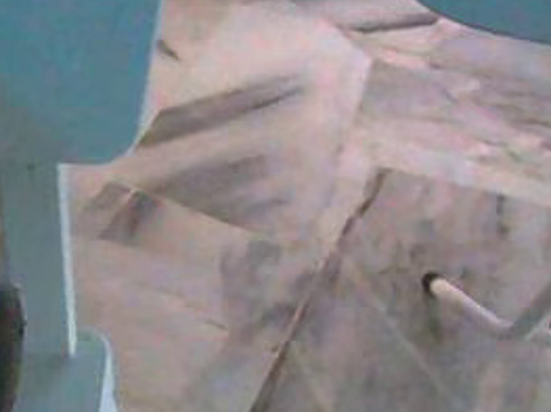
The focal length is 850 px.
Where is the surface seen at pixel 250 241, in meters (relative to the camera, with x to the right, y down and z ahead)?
(-0.036, 0.052, 1.203)

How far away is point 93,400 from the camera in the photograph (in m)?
0.619

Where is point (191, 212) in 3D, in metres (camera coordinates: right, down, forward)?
(-0.123, 0.011, 1.238)

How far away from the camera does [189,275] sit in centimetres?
113.8

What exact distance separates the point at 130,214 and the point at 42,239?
0.636 metres

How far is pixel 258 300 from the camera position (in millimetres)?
1116

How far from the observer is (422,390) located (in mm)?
1027

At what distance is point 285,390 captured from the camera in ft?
3.298

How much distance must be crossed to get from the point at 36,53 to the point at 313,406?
615 millimetres

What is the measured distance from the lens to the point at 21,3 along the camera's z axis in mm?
490

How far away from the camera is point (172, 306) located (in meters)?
1.091

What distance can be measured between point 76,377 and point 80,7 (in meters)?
0.284

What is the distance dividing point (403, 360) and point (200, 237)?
1.099 feet

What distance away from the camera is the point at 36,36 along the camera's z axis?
499mm

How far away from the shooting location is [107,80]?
0.514 m

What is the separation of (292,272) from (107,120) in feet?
2.174

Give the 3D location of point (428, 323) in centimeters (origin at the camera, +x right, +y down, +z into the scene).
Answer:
(19.8, 15.5, 111.5)
